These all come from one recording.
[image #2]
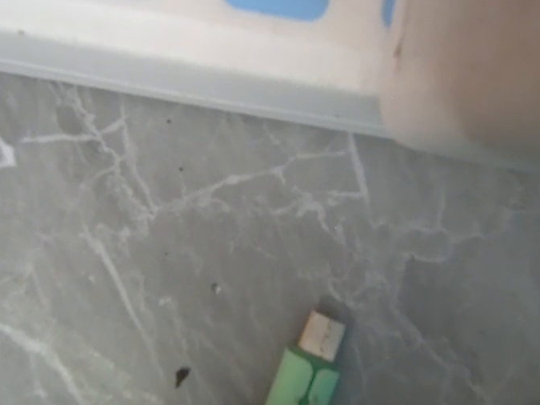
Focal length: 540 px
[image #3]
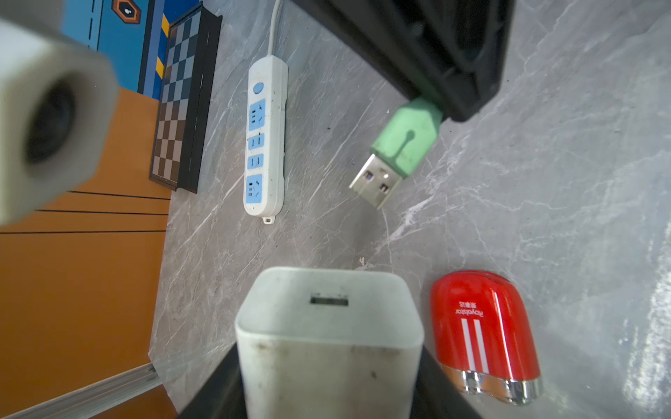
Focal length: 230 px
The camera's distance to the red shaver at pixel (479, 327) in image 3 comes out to 14 centimetres.
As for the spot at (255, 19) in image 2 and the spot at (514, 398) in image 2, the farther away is the spot at (514, 398) in image 2.
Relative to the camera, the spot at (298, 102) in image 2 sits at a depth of 9 centimetres.
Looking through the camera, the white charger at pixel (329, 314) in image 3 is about 7 centimetres away.
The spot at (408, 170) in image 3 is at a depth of 7 centimetres.
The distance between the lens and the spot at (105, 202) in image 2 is 11 centimetres.
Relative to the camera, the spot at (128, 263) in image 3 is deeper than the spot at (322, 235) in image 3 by 26 centimetres.
